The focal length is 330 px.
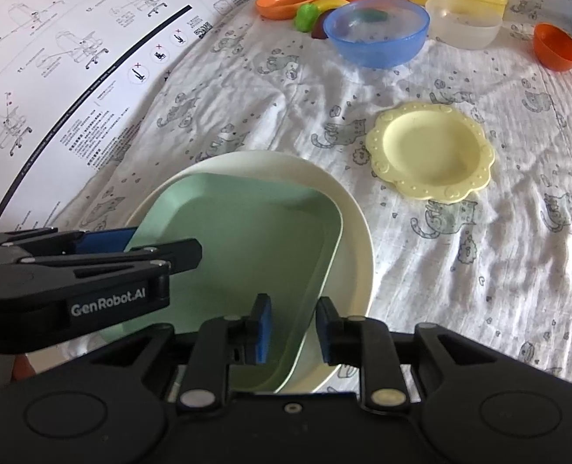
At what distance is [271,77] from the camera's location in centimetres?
31.1

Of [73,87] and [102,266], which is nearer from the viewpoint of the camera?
[102,266]

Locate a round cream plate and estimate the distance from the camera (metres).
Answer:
[349,216], 0.189 metres

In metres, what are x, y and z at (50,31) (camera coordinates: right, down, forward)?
(-0.330, -0.276, 0.295)

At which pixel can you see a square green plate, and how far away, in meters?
(245, 251), 0.183 meters

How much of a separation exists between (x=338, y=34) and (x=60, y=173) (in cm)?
34.9

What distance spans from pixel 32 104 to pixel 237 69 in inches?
10.60

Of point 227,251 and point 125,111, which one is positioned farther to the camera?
point 125,111

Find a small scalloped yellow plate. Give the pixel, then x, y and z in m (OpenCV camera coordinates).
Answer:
[431, 151], at (0.108, -0.060, 0.221)

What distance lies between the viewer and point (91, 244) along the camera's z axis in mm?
181

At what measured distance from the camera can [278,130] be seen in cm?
26.9

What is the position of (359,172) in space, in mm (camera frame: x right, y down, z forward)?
(53, -43, 228)

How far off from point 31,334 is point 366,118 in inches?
10.22

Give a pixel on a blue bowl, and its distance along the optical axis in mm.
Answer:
(375, 30), 290 mm

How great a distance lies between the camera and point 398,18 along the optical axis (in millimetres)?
271

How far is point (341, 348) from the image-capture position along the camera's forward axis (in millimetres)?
96

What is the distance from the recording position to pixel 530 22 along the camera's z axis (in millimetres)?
285

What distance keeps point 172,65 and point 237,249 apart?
1.186 ft

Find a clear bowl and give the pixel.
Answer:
[460, 22]

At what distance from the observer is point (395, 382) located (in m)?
0.06

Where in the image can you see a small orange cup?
[557,46]

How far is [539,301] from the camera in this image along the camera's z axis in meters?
0.15

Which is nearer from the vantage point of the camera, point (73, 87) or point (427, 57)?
point (427, 57)
